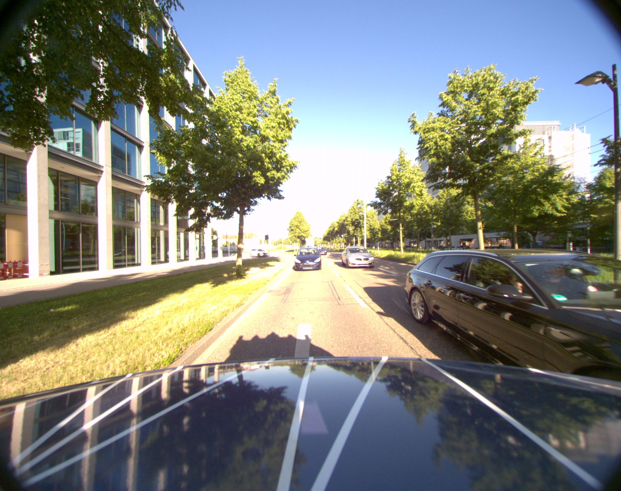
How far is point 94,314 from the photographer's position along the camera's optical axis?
5.53 meters

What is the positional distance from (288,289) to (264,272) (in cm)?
478

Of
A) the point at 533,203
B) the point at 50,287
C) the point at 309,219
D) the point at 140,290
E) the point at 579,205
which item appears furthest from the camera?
the point at 309,219

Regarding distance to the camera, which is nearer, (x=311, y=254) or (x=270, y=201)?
(x=270, y=201)

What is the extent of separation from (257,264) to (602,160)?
2619 cm

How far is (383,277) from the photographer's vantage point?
1091 cm

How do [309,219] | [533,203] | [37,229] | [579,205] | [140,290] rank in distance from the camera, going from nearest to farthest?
[140,290] → [37,229] → [533,203] → [579,205] → [309,219]

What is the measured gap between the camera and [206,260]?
90.4 ft

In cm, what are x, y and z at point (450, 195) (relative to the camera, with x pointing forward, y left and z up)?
(3086, -1967, 742)

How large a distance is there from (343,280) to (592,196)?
98.9ft

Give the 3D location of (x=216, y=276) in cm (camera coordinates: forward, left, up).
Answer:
(1240, 543, -161)

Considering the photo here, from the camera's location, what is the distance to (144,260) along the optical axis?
19.0m

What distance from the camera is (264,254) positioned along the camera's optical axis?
3553cm

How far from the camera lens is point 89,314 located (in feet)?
18.0

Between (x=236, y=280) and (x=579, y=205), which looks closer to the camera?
(x=236, y=280)

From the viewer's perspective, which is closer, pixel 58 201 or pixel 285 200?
pixel 285 200

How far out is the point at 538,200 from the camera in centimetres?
1938

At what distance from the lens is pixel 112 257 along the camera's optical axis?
15.7m

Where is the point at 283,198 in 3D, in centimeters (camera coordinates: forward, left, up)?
(1395, 179, 314)

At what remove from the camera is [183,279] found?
11.2 metres

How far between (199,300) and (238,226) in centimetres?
522

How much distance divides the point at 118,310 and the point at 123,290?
274cm

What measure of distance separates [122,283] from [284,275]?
8.10 m
